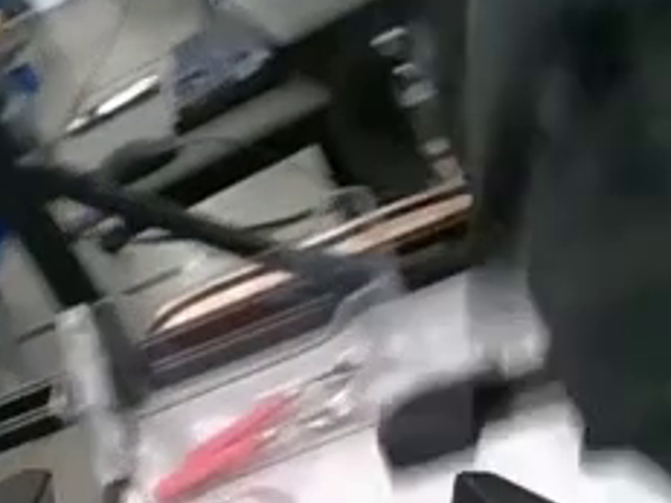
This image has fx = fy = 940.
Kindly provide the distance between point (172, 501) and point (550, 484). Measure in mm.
272 millimetres
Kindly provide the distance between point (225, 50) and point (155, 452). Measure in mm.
778 millimetres
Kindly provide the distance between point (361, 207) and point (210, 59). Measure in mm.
555 millimetres
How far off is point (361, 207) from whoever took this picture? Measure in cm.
94.7 centimetres
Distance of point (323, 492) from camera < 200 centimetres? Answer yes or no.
yes
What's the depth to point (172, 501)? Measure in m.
0.676 metres
